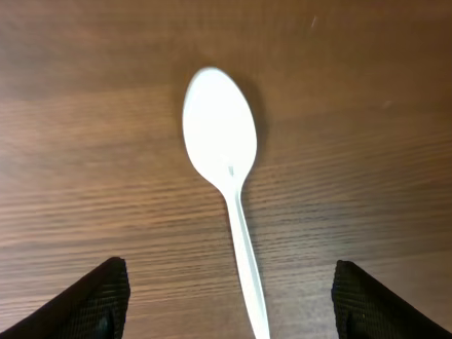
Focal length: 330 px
Prompt: Are you pointing at the white spoon at (218,119) closely enough that the miss is under 0.69 cm? Answer yes or no.
Response: No.

Prompt: What distance separates the white spoon at (218,119) from the camera? In cm, please. Leave out the unit.
Response: 17.1

